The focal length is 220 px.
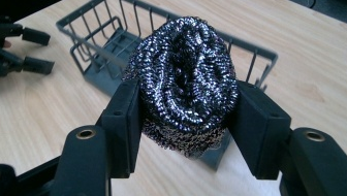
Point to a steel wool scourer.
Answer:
(184, 87)

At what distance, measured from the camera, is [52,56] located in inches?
14.70

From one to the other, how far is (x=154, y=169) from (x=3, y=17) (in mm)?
320

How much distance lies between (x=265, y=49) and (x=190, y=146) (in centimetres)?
15.1

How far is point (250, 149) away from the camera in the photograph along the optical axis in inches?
3.31

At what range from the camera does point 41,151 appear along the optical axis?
276 mm

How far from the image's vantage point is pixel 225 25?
15.32 inches

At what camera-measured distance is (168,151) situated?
0.866 feet

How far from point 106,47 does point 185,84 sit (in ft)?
0.855

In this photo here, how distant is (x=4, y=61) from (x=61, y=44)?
0.362 feet

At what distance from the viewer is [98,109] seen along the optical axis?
0.999 ft

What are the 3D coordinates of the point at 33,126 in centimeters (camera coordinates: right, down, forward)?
(-18.8, 3.8, 29.6)

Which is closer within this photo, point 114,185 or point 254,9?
point 114,185

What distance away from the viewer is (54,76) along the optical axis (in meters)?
0.346

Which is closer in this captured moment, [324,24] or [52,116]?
[52,116]

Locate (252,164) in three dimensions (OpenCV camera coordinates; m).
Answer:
(0.028, 0.024, 0.082)

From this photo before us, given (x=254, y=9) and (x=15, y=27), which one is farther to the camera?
(x=254, y=9)

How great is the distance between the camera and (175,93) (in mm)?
93
